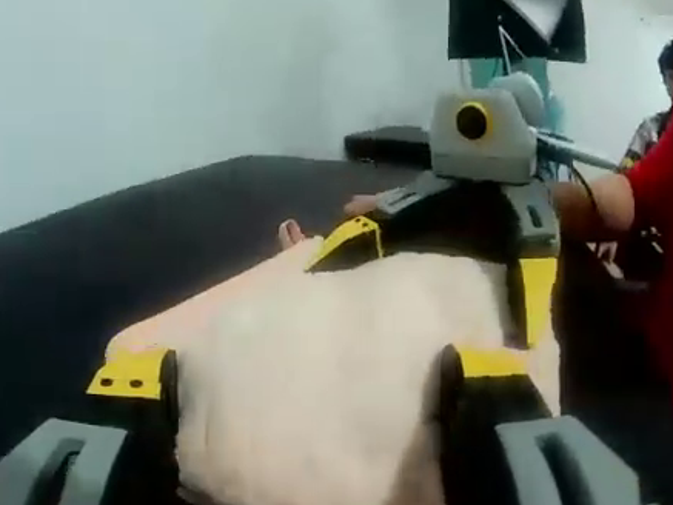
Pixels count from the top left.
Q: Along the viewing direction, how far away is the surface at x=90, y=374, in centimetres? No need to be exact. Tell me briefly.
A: Measured from the camera, the surface at x=90, y=374 is 14 centimetres away.
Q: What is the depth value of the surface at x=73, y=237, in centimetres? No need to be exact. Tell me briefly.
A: Seen from the camera, the surface at x=73, y=237 lies at a depth of 28 centimetres.
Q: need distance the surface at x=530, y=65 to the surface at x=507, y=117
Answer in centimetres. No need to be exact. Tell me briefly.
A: Measured point to point, the surface at x=530, y=65 and the surface at x=507, y=117 are 95 centimetres apart.
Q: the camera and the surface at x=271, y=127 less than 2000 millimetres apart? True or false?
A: true
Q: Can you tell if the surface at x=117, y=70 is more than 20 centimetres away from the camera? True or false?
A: true
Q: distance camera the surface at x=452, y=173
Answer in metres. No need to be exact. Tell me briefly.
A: From the viewpoint of this photo, the surface at x=452, y=173 is 0.22 metres away.
